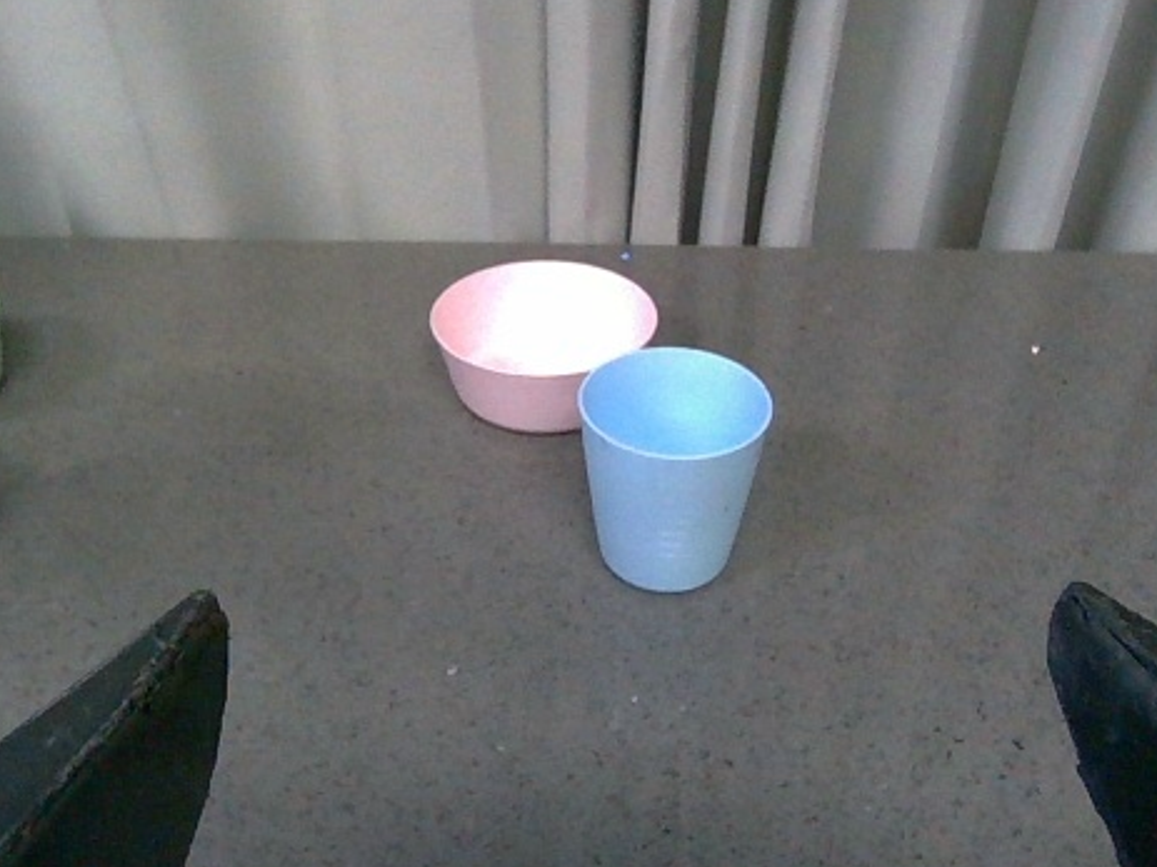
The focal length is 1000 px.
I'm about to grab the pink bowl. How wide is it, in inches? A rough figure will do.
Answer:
~4 inches.
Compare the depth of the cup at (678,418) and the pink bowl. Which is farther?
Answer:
The pink bowl.
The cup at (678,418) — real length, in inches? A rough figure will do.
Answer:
~4 inches.
